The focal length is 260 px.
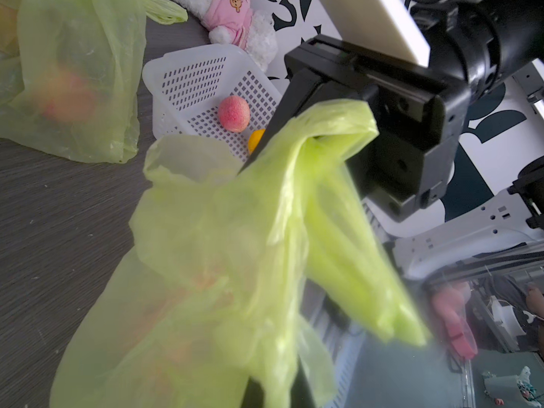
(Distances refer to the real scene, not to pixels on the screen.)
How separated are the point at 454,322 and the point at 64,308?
3.146 feet

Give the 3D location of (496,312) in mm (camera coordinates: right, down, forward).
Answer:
(980, 446, 1119)

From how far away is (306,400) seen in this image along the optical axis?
0.064 m

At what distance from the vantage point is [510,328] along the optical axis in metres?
1.090

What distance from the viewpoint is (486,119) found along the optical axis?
588 millimetres

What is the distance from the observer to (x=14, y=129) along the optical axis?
0.910ft

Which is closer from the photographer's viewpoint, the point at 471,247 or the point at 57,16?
the point at 57,16

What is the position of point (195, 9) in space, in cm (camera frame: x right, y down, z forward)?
(-17.8, -42.1, 59.3)

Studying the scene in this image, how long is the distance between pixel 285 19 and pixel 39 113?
655 mm

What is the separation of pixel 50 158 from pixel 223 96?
1.072 feet

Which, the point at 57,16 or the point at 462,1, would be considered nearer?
the point at 462,1

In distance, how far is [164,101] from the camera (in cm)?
32.1

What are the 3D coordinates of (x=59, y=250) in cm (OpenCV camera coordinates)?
(-22.9, 4.6, 27.5)

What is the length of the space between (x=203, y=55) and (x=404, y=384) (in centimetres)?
73.0

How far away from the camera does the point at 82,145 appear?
30.9cm

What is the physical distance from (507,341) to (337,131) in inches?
59.23

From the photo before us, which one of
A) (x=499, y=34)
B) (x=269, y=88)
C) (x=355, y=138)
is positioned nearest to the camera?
(x=355, y=138)

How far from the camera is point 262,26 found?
65.0 centimetres

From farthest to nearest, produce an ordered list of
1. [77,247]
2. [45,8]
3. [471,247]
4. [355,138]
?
1. [471,247]
2. [77,247]
3. [45,8]
4. [355,138]

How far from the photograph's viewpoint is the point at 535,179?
318 mm

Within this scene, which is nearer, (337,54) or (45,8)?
(337,54)

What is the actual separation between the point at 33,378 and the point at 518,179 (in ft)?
1.868

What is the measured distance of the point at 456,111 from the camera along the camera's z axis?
96 mm
